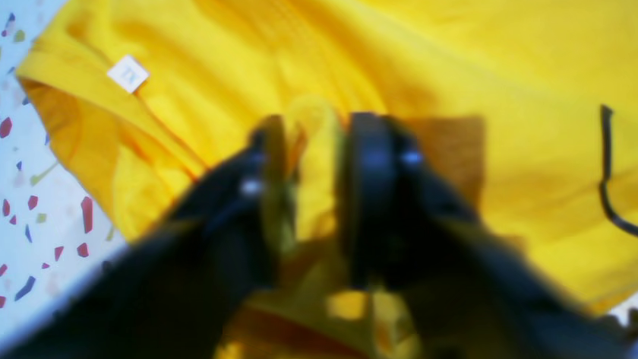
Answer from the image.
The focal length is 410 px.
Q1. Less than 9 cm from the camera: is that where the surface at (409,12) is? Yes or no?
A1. no

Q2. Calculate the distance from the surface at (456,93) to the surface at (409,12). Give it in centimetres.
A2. Just about 3.2 cm.

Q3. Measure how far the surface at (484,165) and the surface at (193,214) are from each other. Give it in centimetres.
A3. Around 7.8 cm.

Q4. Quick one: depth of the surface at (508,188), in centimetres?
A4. I'd say 11.2 cm.

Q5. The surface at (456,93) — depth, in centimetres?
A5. Roughly 11.6 cm from the viewpoint.

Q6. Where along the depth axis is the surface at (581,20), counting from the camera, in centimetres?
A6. 11.6 cm.

